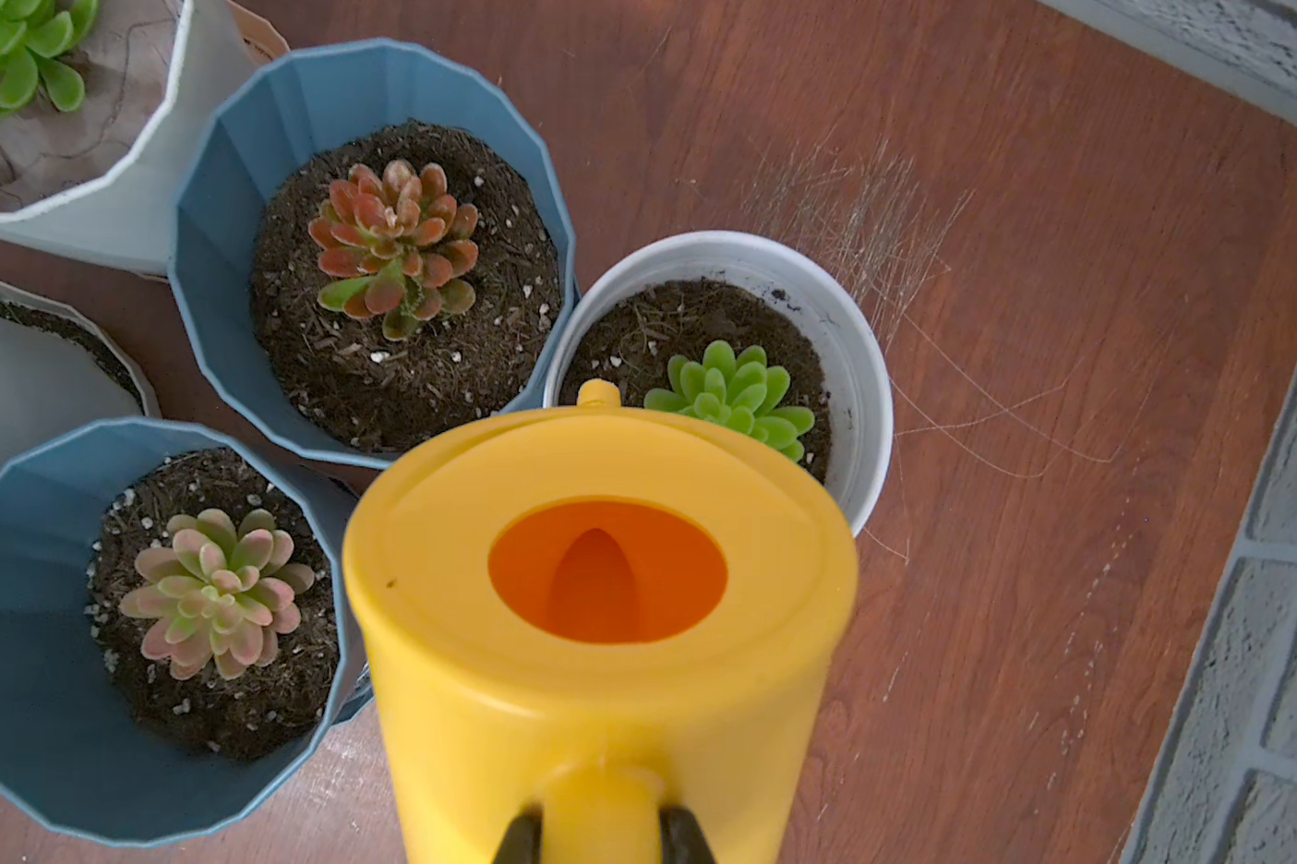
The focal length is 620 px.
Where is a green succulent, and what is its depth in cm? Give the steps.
Pixel: (729, 390)
Opposite edges: (667, 365), (813, 417)
Apparent size = sqrt((813 - 667)^2 + (417 - 365)^2) = 155 px
Physical size ≈ 6.0 cm
Depth = focal length * physical size / apparent size = 620 * 6.0 / 155 = 24.0 cm
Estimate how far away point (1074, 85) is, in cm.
36.0
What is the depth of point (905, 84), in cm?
35.2
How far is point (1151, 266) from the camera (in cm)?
36.7
